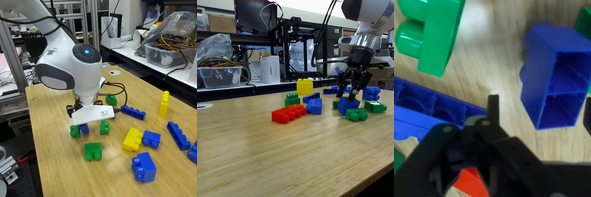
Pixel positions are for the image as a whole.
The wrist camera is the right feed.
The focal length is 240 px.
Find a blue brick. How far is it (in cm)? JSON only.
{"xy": [538, 71], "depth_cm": 16.2}
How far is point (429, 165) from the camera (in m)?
0.090
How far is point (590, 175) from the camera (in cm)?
9.0
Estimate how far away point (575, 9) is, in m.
0.181
